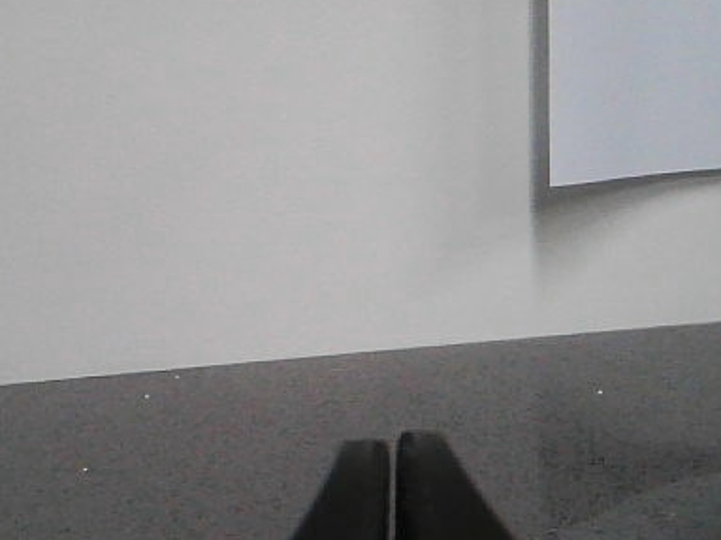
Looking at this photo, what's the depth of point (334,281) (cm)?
65.7cm from the camera.
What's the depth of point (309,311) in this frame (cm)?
66.1cm.
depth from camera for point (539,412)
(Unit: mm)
532mm.
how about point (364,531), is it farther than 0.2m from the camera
No.
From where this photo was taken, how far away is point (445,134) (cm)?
Approximately 63.9cm.
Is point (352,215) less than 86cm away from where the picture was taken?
Yes.
